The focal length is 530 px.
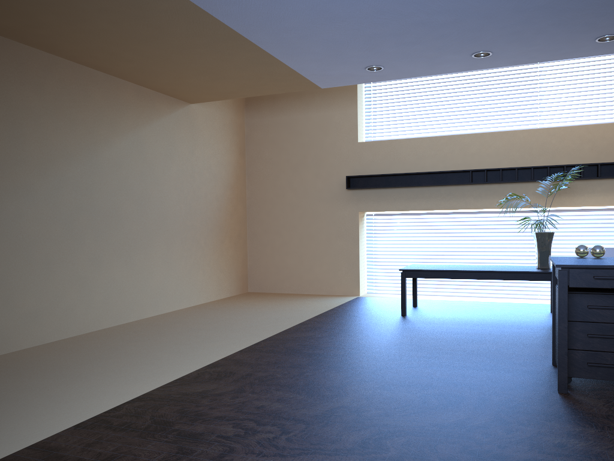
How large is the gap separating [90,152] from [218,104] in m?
3.03

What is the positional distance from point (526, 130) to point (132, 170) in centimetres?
557

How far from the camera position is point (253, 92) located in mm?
7312

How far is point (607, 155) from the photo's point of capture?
7.40m

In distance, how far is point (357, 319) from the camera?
6.68 meters

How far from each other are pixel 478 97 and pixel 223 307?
5.10 meters

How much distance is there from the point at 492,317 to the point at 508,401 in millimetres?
3292

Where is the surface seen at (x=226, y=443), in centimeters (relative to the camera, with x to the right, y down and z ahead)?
(-44, 109, 290)

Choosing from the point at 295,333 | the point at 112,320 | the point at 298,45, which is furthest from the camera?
the point at 112,320

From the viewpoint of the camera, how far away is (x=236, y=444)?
289 centimetres

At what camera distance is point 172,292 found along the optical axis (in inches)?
296

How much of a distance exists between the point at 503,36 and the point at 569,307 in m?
2.92

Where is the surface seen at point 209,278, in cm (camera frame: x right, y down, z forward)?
(-154, 53, 842)

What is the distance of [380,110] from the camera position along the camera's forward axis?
8934 millimetres

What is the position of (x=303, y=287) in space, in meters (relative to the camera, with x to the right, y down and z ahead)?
(-0.06, 0.74, 9.20)

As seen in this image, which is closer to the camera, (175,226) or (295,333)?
(295,333)

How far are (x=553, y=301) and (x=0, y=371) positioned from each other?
4.63 metres

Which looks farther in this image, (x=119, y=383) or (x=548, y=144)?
(x=548, y=144)

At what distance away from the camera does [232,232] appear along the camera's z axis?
908 centimetres

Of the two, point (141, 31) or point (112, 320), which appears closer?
point (141, 31)

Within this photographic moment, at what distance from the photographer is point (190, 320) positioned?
6776 mm

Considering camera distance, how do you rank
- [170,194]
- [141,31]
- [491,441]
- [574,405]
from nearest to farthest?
1. [491,441]
2. [574,405]
3. [141,31]
4. [170,194]

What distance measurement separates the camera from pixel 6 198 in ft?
16.8
